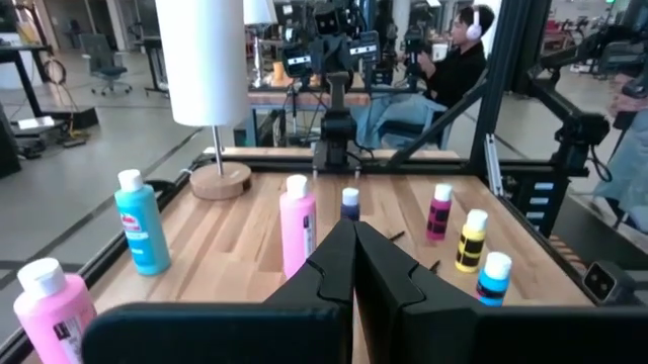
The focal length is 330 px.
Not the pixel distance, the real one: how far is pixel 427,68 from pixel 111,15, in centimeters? Approximately 557.7 centimeters.
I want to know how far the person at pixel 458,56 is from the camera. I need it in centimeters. Maybe 193.1 centimeters.
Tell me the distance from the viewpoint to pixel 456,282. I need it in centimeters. The depth is 49.0 centimeters.
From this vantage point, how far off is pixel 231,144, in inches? It's about 140.5 inches away.
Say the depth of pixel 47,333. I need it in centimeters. 28.0 centimeters or so.
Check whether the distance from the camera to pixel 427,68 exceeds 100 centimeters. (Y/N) Y
